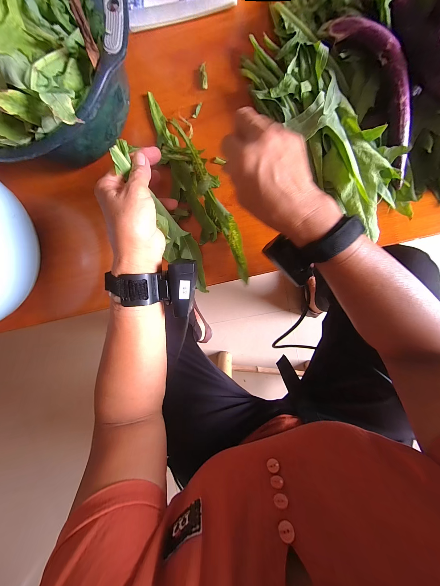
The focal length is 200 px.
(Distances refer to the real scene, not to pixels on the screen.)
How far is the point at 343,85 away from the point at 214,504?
1.660 ft

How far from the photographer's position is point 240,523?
6.86 inches

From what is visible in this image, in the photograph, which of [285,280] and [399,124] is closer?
[399,124]

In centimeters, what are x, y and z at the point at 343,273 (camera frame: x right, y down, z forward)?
(13.9, -2.2, 22.8)

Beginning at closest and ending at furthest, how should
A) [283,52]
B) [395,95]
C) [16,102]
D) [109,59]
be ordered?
[16,102] → [109,59] → [395,95] → [283,52]

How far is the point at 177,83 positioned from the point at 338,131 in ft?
0.814

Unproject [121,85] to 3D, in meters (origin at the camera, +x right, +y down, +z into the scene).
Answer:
(-0.131, -0.275, 0.269)

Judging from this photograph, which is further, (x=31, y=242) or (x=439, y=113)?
(x=31, y=242)

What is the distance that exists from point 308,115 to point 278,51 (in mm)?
105

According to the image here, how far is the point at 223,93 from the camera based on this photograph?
0.985 feet

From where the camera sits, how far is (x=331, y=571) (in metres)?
0.143

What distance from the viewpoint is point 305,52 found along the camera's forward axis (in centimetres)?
26.4

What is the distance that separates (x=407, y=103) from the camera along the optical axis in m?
0.237

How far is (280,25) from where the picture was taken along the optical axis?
27.2cm

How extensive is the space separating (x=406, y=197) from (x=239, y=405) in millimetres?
413

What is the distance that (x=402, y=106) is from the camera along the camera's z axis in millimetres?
238

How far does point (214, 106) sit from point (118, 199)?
228mm

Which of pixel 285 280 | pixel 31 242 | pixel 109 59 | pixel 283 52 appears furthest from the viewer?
pixel 285 280

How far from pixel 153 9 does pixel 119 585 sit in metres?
0.617

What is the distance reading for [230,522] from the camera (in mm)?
175

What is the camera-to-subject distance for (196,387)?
33.4 centimetres

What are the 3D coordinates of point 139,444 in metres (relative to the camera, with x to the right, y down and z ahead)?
(-0.092, 0.174, 0.234)
